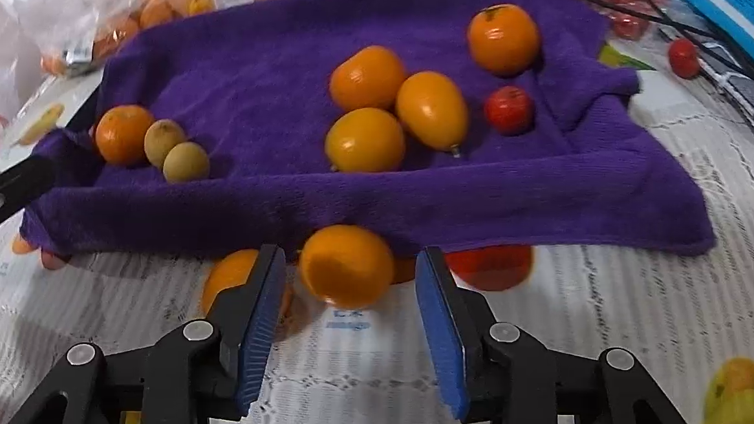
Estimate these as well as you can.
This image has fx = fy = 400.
How far do you reckon the purple towel at (238, 103) is from the loose orange at (346, 265)? 6.3 inches.
Is the loose orange's width under 2 inches? Yes.
please estimate depth for the purple towel 10.1 inches.
Let me know the depth of the loose orange. 5.2 inches.
